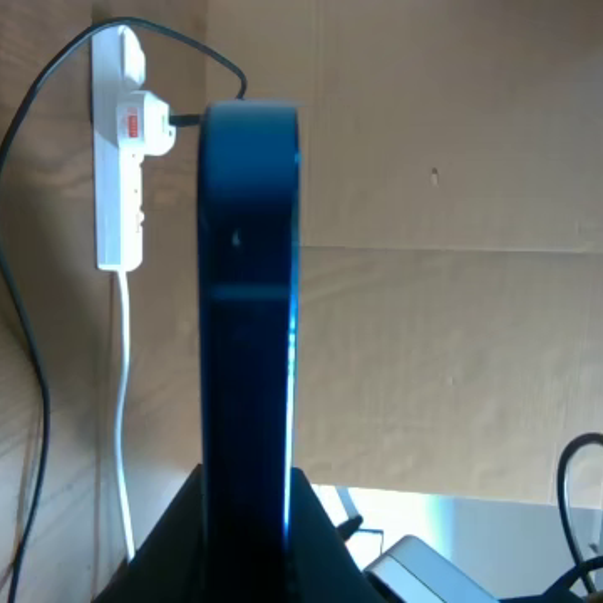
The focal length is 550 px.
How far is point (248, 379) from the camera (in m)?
0.062
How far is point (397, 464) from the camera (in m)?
0.923
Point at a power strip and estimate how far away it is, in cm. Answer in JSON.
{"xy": [129, 111], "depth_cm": 43.9}
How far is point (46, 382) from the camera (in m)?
0.393
